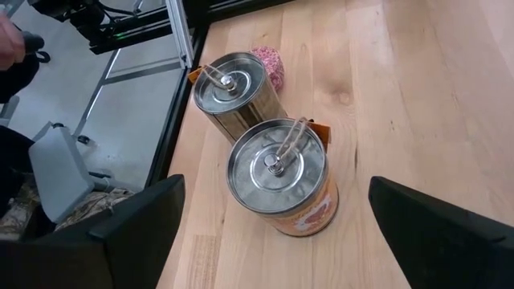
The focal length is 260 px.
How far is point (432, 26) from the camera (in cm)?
30.2
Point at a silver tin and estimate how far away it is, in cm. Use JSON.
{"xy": [239, 103], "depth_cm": 23.5}
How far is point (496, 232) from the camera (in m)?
0.062
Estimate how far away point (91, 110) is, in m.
1.924
